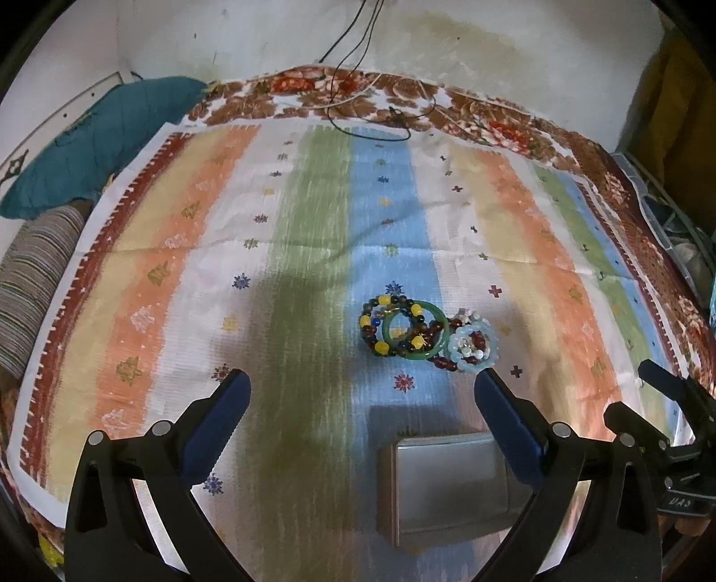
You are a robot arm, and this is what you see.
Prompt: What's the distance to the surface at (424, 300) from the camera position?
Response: about 332 millimetres

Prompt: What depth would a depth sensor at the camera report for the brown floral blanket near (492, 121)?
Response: about 673 millimetres

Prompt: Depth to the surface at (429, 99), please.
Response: about 667 millimetres

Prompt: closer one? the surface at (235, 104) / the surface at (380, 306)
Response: the surface at (380, 306)

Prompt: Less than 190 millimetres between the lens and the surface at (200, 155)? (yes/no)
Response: no

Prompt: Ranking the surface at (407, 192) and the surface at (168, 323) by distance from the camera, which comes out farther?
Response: the surface at (407, 192)

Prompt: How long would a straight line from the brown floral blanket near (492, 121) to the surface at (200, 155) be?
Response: about 829 millimetres

